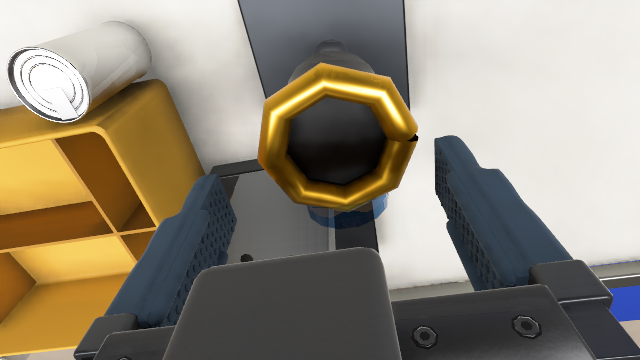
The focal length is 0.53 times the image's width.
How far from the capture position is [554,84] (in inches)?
13.98

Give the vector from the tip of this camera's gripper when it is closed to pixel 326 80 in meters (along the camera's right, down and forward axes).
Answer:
(-0.001, -0.044, -0.007)

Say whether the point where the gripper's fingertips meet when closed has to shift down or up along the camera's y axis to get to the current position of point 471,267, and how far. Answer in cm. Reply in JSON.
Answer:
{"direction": "down", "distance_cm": 2.8}

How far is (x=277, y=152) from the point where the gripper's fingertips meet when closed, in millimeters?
31

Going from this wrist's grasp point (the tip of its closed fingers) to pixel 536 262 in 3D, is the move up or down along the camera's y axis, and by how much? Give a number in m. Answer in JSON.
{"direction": "down", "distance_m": 0.019}

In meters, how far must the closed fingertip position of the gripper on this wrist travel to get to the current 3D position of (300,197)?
0.032

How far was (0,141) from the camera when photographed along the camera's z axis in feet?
0.871

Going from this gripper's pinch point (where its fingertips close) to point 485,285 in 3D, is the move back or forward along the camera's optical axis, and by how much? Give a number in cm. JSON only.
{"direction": "back", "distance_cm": 5.1}

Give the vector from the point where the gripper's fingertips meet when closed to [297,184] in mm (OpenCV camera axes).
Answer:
(-15, 1, 24)

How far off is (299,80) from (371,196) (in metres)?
0.071

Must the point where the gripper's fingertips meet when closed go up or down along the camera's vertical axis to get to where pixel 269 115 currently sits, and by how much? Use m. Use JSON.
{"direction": "up", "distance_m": 0.031}

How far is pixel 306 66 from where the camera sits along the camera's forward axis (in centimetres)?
20.1

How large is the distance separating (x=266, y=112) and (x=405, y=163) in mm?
73

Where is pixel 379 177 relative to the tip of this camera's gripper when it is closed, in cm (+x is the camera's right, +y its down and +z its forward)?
(2.7, -0.2, 2.3)

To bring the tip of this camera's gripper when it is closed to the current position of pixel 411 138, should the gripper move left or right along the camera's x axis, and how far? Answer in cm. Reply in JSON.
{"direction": "right", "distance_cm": 4.4}

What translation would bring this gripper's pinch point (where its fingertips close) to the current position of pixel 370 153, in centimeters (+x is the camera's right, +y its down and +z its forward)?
(2.3, -1.5, 2.7)

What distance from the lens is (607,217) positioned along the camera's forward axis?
0.449m

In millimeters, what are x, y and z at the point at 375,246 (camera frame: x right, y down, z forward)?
(70, 84, 440)

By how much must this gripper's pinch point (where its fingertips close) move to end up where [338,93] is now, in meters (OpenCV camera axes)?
(0.005, -0.039, -0.004)

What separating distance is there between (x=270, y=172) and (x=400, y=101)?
7.3 cm
